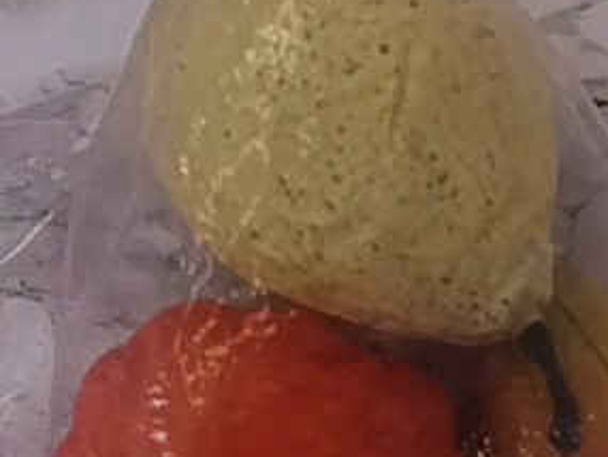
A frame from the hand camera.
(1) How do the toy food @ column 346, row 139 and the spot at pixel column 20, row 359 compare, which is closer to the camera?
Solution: The toy food @ column 346, row 139
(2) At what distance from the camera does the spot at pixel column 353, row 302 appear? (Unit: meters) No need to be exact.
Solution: 0.11 m
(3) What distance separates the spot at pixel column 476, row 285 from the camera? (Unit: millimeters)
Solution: 114 mm
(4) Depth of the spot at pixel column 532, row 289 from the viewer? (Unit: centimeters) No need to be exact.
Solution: 12 cm
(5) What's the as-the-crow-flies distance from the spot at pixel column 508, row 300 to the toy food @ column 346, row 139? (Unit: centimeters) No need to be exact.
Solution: 4 cm
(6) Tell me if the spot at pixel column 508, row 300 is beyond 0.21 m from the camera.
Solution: No
